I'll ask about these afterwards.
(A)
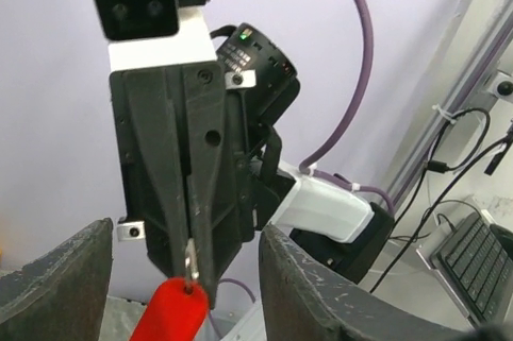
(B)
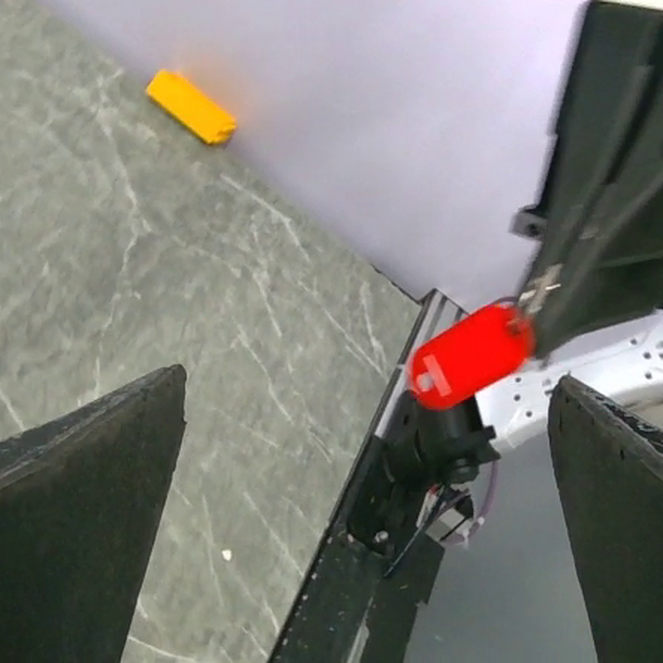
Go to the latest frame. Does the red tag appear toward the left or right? right
